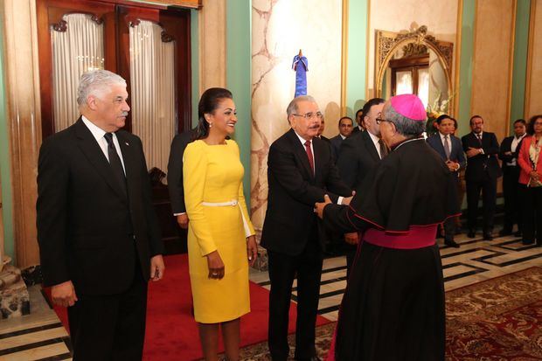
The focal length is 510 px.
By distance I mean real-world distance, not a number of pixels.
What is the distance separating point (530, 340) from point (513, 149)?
478 cm

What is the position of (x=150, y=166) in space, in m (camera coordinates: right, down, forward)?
(-1.46, -0.17, 6.18)

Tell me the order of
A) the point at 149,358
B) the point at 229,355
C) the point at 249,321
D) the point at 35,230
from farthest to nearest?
1. the point at 35,230
2. the point at 249,321
3. the point at 149,358
4. the point at 229,355

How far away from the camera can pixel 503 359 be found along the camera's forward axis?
3.54m

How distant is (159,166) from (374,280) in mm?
4199

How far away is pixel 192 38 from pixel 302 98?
11.4 ft

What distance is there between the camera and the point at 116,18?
18.6ft

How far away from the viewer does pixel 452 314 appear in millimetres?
4402

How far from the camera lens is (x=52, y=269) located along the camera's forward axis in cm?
218

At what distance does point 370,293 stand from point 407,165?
66 centimetres

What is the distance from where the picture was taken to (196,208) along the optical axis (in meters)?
2.74

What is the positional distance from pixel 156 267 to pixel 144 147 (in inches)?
146

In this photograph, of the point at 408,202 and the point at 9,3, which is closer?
the point at 408,202

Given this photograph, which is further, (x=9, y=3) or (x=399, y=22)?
(x=399, y=22)

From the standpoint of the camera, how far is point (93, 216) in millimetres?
2285

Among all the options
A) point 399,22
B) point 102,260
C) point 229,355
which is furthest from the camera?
point 399,22

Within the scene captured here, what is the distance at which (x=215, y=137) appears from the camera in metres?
2.90

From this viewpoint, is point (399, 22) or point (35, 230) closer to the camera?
point (35, 230)

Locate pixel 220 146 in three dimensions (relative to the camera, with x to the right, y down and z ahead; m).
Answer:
(-0.28, -0.19, 2.88)

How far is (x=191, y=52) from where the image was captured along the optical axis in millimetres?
6199

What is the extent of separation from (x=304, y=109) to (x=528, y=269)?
4.19 m

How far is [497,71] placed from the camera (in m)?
8.90

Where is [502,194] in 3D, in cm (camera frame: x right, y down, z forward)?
(415, 25, 916)
